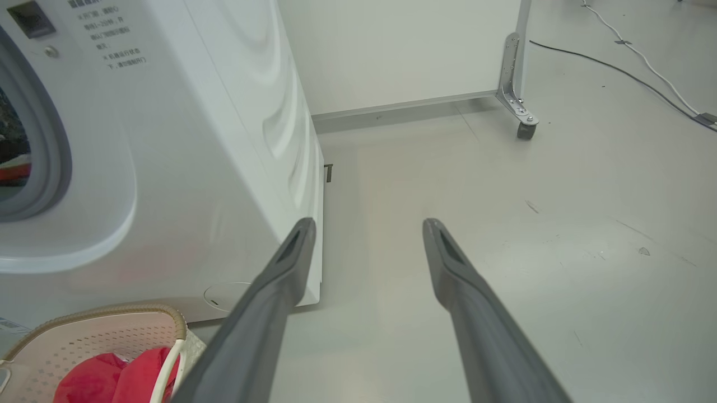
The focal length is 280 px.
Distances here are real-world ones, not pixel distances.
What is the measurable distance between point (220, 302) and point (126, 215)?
18.9cm

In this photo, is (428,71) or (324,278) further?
(428,71)

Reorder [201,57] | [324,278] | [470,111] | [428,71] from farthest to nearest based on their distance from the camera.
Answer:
[470,111] > [428,71] > [324,278] > [201,57]

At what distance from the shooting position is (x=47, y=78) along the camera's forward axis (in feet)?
0.64

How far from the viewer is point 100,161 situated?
0.814 ft

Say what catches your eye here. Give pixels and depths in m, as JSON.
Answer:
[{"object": "washing machine", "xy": [196, 140], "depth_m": 0.226}]

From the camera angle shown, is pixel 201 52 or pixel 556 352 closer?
pixel 201 52

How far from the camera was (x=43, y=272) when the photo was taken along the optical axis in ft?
1.06

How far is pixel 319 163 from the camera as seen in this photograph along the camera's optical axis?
670mm

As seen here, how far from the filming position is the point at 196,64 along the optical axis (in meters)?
0.20

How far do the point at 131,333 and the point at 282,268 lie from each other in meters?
0.47

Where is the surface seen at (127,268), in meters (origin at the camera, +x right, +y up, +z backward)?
(-0.278, -0.086, -0.332)

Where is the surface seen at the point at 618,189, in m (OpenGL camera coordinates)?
(0.559, 0.019, -0.562)

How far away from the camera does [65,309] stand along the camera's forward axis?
1.272 ft

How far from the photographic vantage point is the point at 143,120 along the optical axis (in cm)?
20.9

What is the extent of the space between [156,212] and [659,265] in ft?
2.43

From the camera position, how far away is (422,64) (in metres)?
0.73

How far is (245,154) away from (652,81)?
1288mm
